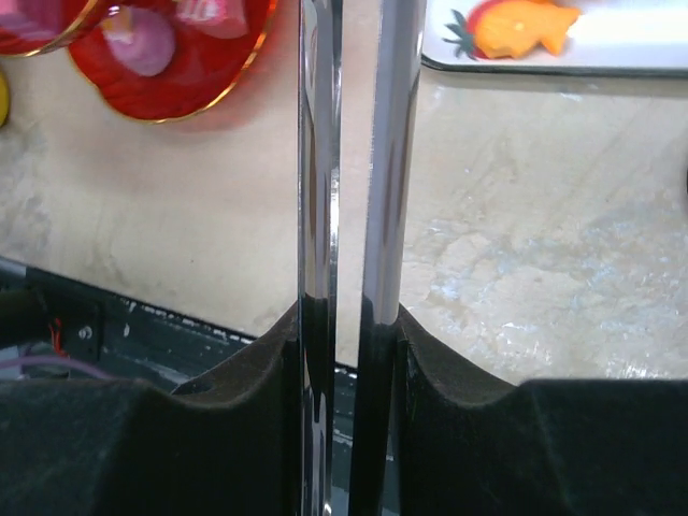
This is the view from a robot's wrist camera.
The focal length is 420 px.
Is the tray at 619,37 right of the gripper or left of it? Right, no doubt.
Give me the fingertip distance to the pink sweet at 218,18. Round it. 29 cm.
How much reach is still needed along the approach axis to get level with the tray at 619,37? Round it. Approximately 19 cm.
